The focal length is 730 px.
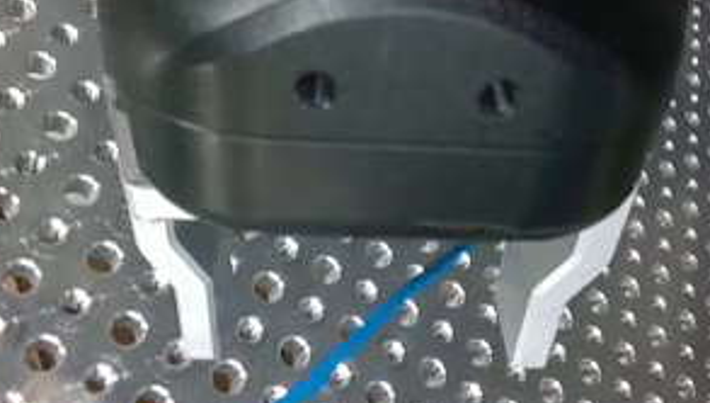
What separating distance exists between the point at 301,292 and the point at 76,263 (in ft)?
0.199

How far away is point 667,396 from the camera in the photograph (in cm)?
24.9

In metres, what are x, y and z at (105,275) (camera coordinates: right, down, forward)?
(-0.064, 0.019, 0.192)

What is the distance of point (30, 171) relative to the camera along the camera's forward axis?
7.60 inches

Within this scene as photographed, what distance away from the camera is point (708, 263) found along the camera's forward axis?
27.7 centimetres

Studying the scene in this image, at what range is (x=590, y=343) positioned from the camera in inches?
9.63

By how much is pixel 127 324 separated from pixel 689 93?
24.3 cm

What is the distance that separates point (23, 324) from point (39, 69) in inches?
2.74

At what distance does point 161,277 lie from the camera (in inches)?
7.77

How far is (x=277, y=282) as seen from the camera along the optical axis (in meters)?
0.210

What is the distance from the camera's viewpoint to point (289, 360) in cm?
20.6

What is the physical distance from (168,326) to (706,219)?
208 mm

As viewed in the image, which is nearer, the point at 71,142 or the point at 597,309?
the point at 71,142

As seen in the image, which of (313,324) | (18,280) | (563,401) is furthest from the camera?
(563,401)

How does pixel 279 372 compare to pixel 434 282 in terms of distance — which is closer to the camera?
pixel 279 372

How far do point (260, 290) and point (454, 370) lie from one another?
0.209 ft

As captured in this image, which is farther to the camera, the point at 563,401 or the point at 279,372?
the point at 563,401

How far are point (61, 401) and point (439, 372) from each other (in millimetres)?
104

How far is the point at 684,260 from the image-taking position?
27.7 centimetres

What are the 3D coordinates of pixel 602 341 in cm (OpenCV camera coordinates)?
(8.3, 4.7, 24.7)

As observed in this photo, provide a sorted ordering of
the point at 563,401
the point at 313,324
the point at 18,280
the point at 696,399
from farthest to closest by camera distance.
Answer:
the point at 696,399 → the point at 563,401 → the point at 313,324 → the point at 18,280

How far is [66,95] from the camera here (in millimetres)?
203

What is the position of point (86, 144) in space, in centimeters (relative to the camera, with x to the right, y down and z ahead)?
(-7.3, -1.5, 20.1)
